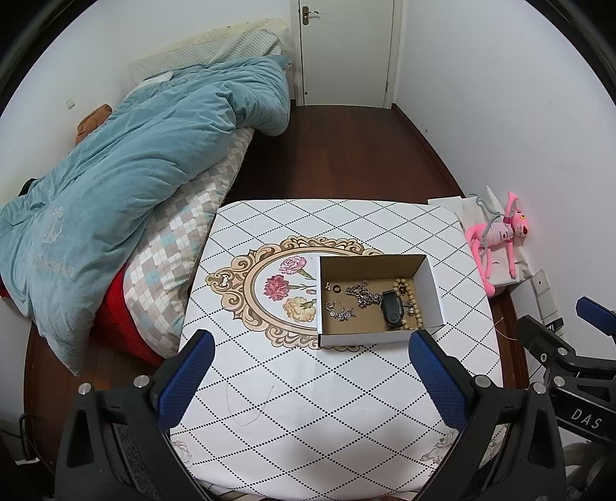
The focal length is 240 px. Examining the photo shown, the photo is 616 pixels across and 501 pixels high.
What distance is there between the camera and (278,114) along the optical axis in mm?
904

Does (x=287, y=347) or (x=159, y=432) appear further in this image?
(x=287, y=347)

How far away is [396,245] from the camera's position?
1.468ft

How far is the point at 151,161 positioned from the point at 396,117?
2151mm

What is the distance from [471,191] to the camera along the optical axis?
3.302ft

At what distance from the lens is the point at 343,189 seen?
1.224m

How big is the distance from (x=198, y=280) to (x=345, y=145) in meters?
1.426

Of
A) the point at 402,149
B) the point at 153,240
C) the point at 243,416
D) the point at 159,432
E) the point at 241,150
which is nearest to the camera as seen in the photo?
the point at 159,432

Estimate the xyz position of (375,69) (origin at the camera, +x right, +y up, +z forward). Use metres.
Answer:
(0.593, 1.763, 1.573)

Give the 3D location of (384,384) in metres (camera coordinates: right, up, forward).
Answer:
(0.112, -0.185, 0.309)

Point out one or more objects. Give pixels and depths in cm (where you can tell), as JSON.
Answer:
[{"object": "pink plush toy", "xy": [497, 235], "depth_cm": 69.1}, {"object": "silver chain", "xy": [362, 294]}, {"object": "closed door", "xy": [347, 50]}, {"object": "teal duvet", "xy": [127, 174], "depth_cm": 35.0}, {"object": "open cardboard box", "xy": [433, 287], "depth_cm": 32.4}, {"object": "small table", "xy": [293, 389], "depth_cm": 31.1}]

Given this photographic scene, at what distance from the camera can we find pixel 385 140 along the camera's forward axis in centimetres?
153.3

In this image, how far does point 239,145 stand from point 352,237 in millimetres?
548

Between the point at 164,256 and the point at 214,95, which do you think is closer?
the point at 164,256

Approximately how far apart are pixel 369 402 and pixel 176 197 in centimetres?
59.4

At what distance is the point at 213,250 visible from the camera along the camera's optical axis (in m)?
0.450

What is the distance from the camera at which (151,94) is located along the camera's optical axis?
1058mm

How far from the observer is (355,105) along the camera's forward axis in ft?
6.351
